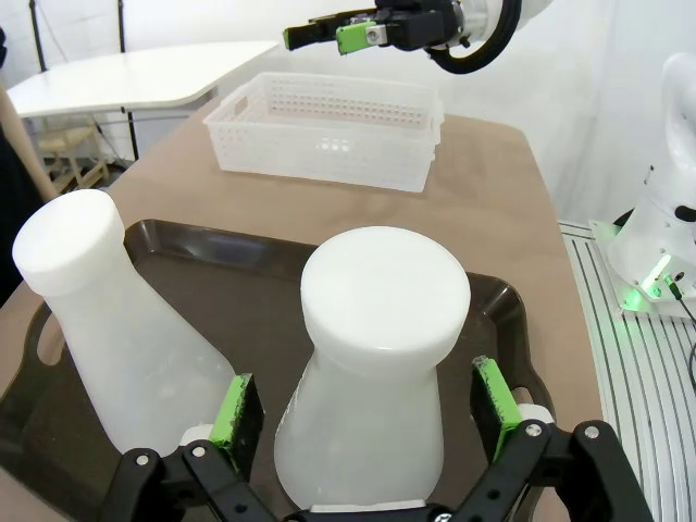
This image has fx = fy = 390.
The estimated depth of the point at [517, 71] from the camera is 117 cm.
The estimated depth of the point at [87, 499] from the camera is 19 cm.
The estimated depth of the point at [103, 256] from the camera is 14 cm.
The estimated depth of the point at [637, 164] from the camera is 124 cm.
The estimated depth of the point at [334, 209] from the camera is 44 cm.
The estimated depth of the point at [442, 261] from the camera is 13 cm.
